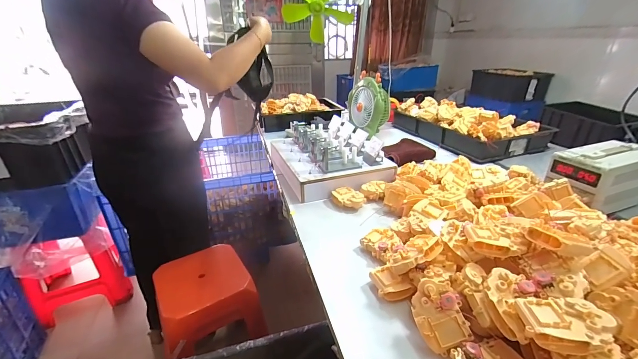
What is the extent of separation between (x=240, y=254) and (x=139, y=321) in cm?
60.6

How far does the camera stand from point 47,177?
1.078 metres

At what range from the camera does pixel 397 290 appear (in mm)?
528

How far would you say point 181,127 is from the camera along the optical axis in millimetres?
942

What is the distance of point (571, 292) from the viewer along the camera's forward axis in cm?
40.9

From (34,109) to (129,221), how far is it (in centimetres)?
86.7

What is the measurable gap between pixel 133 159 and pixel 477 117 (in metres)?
1.255

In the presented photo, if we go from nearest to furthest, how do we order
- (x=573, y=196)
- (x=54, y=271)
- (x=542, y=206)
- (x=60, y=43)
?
(x=542, y=206)
(x=573, y=196)
(x=60, y=43)
(x=54, y=271)

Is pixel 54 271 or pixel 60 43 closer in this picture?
pixel 60 43

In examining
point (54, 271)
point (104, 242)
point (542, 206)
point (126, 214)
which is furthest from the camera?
point (54, 271)

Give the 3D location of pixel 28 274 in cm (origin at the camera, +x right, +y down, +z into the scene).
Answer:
(-123.8, 40.4, 126.7)

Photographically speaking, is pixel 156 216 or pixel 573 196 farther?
pixel 156 216

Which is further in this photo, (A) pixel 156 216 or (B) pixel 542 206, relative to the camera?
(A) pixel 156 216

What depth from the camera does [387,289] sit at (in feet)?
1.736

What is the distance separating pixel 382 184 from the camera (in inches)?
34.87

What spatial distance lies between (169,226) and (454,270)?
1.006m

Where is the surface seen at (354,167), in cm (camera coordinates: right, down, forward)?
(11.0, -3.7, 90.9)

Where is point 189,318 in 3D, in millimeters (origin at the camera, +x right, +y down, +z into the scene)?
(-360, 387, 827)

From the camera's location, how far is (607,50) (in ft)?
6.559

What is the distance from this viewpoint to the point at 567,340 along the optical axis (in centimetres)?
34.7

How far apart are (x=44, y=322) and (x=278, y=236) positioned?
3.481 feet

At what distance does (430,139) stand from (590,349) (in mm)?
1048

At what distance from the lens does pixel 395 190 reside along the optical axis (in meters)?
0.799
